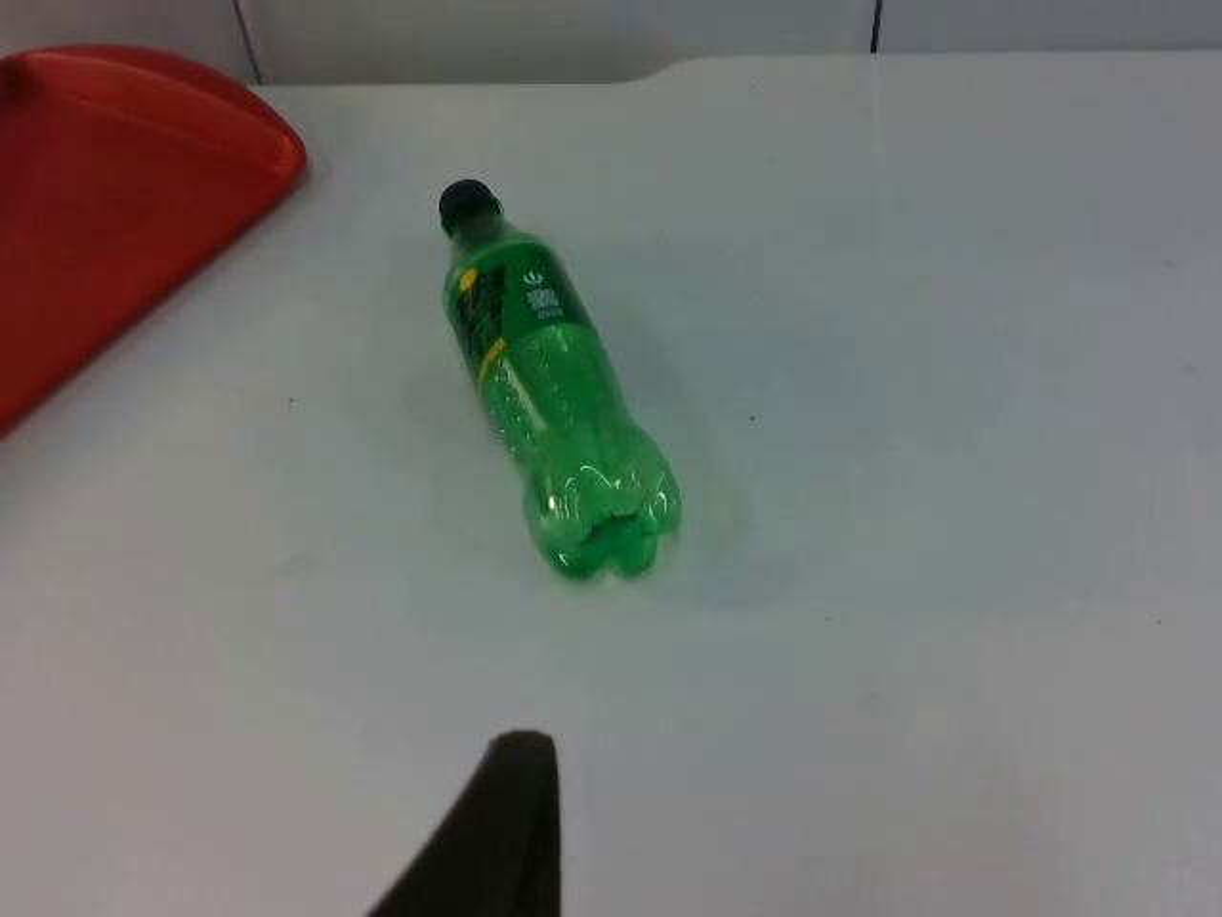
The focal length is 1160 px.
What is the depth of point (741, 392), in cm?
53.6
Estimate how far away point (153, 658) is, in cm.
46.1
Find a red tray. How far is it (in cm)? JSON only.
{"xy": [142, 161], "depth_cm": 67.7}
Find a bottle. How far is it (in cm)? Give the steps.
Pixel: (600, 501)
Edge pixels: (487, 407), (604, 349)
Span in the image = sqrt((604 - 487)^2 + (407 - 349)^2) = 131 px
Real span ≈ 5.5 cm
Distance = focal length * real span / span in the image = 1160 * 5.5 / 131 = 48.7 cm
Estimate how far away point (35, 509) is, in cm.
51.7
